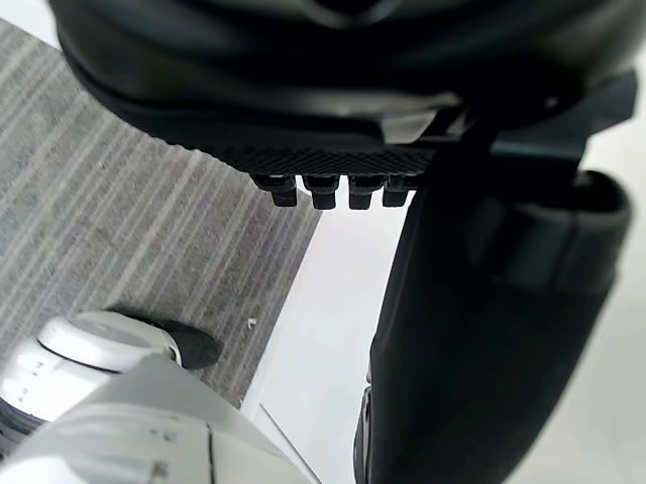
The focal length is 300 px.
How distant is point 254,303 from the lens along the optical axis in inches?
24.47

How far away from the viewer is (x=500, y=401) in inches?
2.93

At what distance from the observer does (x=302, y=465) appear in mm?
297

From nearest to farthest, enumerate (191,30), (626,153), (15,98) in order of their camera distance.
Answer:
1. (191,30)
2. (626,153)
3. (15,98)

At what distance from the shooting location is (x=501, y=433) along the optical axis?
0.251 ft

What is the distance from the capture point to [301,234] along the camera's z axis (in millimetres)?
687

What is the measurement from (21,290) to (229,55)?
634 millimetres

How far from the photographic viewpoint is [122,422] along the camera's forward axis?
0.132 meters

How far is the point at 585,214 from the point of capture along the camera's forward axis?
0.065 meters

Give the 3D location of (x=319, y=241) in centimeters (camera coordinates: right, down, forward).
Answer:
(-3.2, -3.2, 62.1)

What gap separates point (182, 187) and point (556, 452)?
0.648 metres

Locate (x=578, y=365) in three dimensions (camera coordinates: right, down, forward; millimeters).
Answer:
(128, 57, 157)

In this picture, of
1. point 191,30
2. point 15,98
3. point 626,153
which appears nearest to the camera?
point 191,30

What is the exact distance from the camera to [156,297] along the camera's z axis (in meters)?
0.549

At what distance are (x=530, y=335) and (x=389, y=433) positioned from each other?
0.141 feet

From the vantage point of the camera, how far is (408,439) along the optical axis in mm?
75

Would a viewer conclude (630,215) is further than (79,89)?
No

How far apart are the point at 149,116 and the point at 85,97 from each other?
0.669m

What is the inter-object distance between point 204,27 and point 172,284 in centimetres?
58.0

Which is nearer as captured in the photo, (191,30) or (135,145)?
(191,30)

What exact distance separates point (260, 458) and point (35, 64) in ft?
2.516

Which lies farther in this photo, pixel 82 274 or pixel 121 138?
pixel 121 138

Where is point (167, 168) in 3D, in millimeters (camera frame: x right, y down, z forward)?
(-324, -171, 587)
